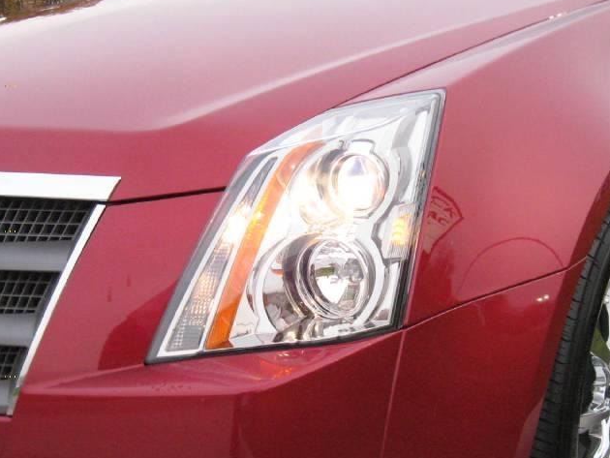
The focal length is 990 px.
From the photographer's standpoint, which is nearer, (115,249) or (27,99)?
(115,249)

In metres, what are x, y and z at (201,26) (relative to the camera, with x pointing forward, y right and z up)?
(1.94, -0.20, 0.39)

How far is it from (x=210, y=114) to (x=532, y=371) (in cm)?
60

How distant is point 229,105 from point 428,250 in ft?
1.22

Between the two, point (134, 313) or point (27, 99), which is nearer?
point (134, 313)

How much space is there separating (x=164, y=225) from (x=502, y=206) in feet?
1.59

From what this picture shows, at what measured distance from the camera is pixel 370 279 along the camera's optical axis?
4.37 ft

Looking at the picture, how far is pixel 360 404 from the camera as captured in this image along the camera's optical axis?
1.29 metres

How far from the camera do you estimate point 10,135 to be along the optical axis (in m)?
1.46

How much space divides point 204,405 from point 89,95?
59 centimetres

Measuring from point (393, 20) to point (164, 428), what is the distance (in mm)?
940

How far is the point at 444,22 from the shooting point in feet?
5.94

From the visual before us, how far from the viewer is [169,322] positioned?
51.5 inches

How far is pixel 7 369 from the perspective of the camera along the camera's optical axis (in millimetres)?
1358

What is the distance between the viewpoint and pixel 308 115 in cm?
145

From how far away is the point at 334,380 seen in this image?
127 cm

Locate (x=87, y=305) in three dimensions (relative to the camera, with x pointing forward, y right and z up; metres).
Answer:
(1.32, -0.29, -0.10)

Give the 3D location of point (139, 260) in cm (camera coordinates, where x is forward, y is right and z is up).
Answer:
(133, -22, -4)

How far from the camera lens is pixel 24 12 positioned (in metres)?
2.57

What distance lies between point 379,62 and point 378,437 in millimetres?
620
